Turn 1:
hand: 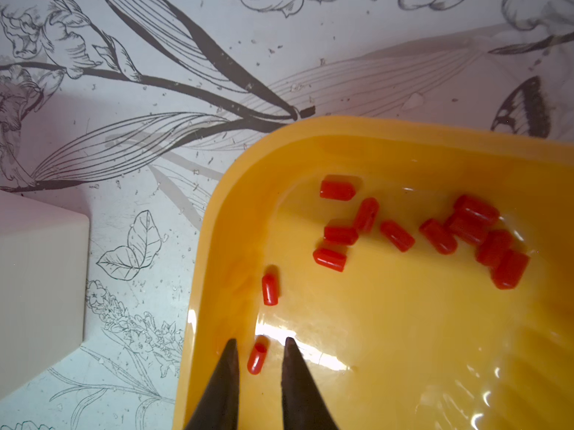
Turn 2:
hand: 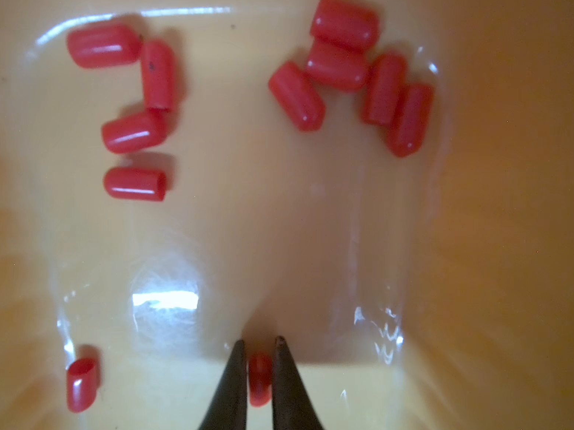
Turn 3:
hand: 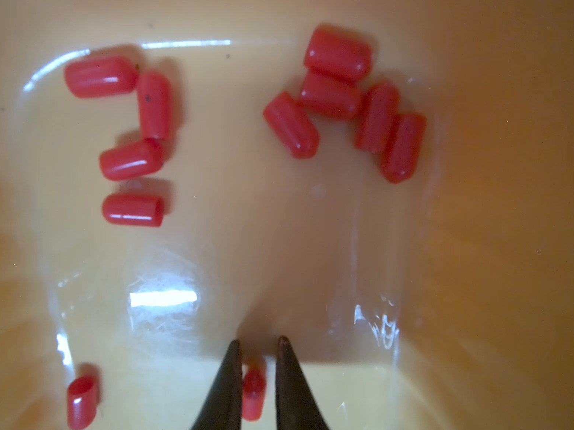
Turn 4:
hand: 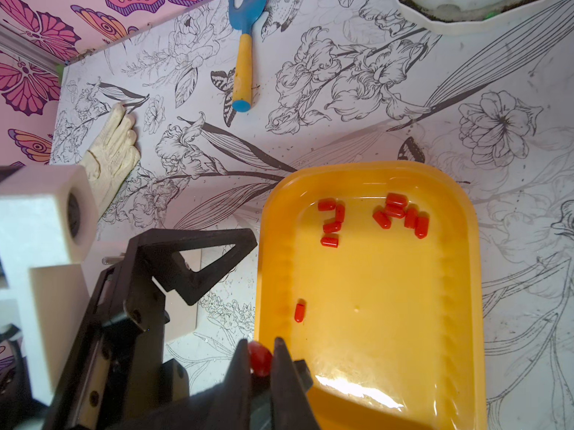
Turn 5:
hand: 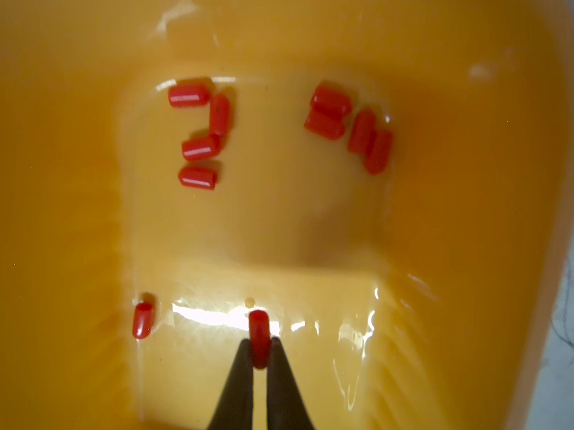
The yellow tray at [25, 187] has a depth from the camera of 7.7 cm.
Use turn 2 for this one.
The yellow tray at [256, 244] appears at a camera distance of 8.7 cm.
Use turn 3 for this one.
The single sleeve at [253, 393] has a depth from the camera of 9.7 cm.
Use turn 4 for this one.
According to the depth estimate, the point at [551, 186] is 22.8 cm from the camera.
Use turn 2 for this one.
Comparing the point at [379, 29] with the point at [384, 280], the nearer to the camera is the point at [379, 29].
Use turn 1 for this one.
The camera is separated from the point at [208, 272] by 10.2 cm.
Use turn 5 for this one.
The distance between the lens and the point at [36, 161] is 7.9 cm.
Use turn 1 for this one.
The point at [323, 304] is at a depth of 15.8 cm.
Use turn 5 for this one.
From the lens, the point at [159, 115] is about 11.6 cm away.
